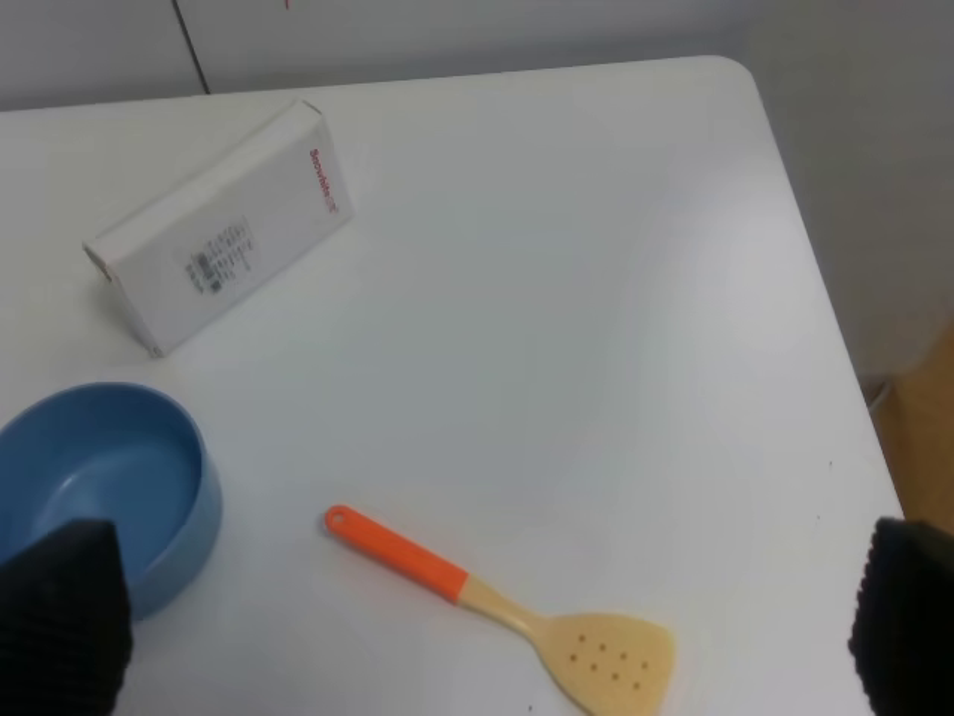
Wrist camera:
(1) To be horizontally centred in the wrist-camera photo, does the blue bowl at column 90, row 478 need to move right or left?
Solution: right
(2) Suppose the gripper slides to the right. Is it moving toward the orange handle at column 410, row 558?
Solution: nope
(3) Does pushing the gripper 100 millimetres ahead make its fingertips undershoot the orange handle at column 410, row 558?
Solution: yep
